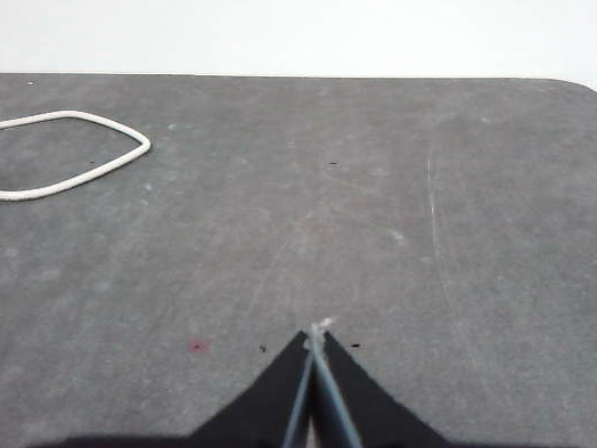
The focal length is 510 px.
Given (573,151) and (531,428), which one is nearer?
(531,428)

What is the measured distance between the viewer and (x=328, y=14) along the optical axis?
2.254 feet

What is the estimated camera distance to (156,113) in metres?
0.596

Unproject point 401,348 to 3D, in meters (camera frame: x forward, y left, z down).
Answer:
(0.288, -0.059, 0.071)

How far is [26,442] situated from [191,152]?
0.323 metres

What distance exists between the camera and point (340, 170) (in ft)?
1.577

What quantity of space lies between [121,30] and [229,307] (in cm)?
52.2

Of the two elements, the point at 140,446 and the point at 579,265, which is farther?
the point at 579,265

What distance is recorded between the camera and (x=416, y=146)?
0.529 m

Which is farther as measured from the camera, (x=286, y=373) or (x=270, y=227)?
(x=270, y=227)

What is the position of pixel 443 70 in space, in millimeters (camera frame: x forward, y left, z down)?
(726, -205, -217)

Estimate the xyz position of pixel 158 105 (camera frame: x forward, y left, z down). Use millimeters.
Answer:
(619, 163, -139)

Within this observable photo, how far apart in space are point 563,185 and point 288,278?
28.0 cm

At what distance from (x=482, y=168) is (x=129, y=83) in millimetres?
464

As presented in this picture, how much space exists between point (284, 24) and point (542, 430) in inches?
23.47

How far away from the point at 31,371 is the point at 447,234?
28.7 cm

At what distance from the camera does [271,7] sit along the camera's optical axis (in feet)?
2.239

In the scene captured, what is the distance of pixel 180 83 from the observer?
69.4 centimetres

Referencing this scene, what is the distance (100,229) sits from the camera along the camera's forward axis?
15.33 inches

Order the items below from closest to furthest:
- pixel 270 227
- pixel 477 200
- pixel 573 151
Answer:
pixel 270 227
pixel 477 200
pixel 573 151

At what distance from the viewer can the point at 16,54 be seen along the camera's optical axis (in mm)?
713

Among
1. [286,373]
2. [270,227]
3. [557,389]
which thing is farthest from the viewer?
[270,227]

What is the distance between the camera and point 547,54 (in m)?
0.713
